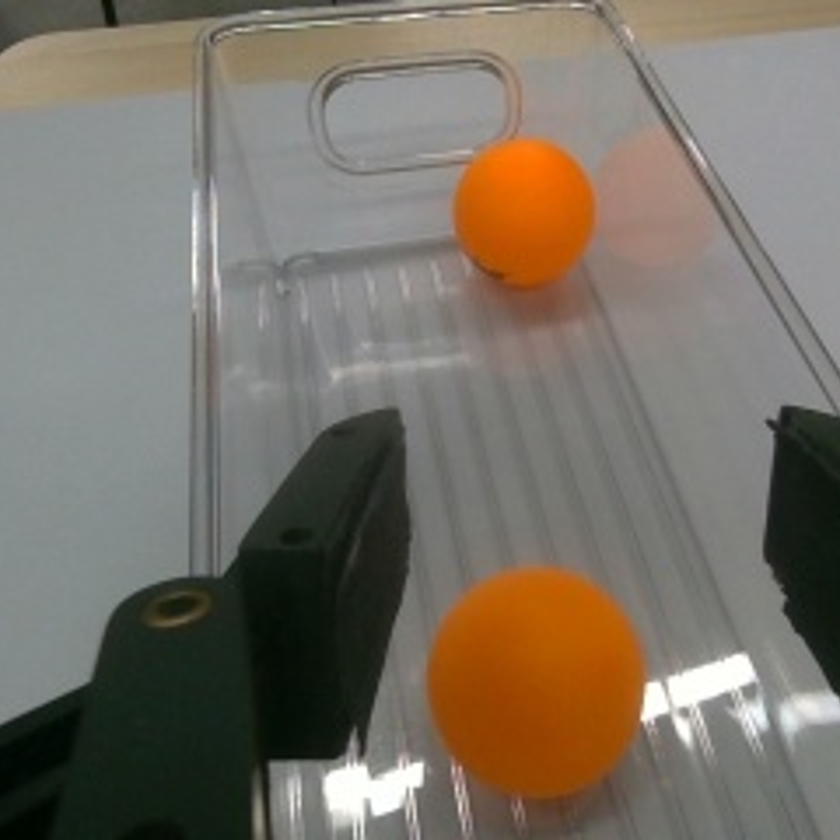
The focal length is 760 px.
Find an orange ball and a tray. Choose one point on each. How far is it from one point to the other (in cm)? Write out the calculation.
Orange ball: at (537, 652), depth ≈ 12.8 cm
Tray: at (582, 390), depth ≈ 21.0 cm
Gap across the image ≈ 5.0 cm
Depth gap = 21.0 − 12.8 = 8.2 cm
Total distance = √(gap across the image² + depth gap²) = √(5.0² + 8.2²) = 9.6 cm
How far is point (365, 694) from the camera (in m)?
0.083
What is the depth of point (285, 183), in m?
0.225
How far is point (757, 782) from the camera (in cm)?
15.4
